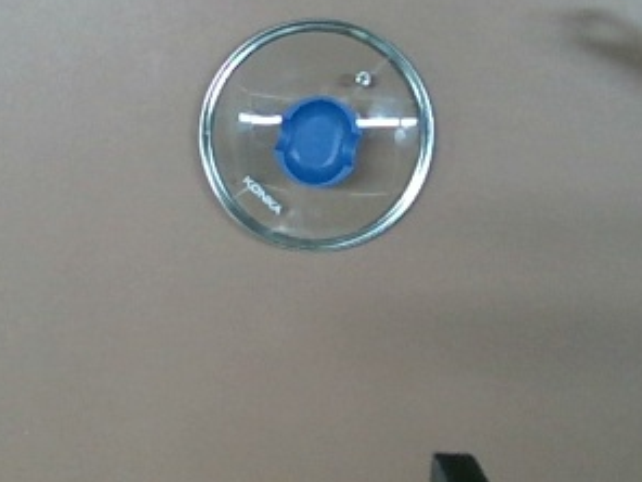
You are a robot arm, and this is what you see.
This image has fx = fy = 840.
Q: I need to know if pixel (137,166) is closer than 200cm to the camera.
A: yes
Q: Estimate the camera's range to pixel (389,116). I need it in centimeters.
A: 63.0cm
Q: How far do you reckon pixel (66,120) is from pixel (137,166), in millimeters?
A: 64mm
